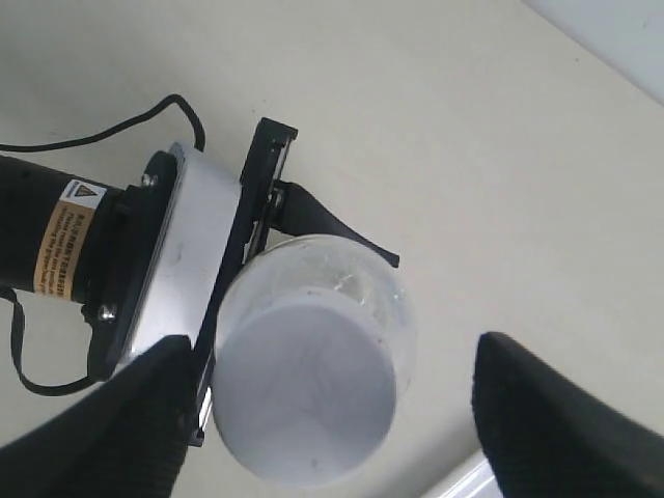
**The spot at pixel x=661, y=268 is how far from the camera (mm)? No need to be exact.**
The distance between the lens and the spot at pixel x=661, y=268 is 333 mm.

**How far do you reckon the bottle cap at x=308, y=400 is from the spot at pixel x=371, y=175 (mm)? No need to be exact.**
In the real scene, the bottle cap at x=308, y=400 and the spot at pixel x=371, y=175 are separated by 272 mm, point to point.

**Seen from the camera, which is farther off, the bottle cap at x=308, y=400 or the spot at pixel x=197, y=206?**
When the bottle cap at x=308, y=400 and the spot at pixel x=197, y=206 are compared by camera distance, the farther is the spot at pixel x=197, y=206.

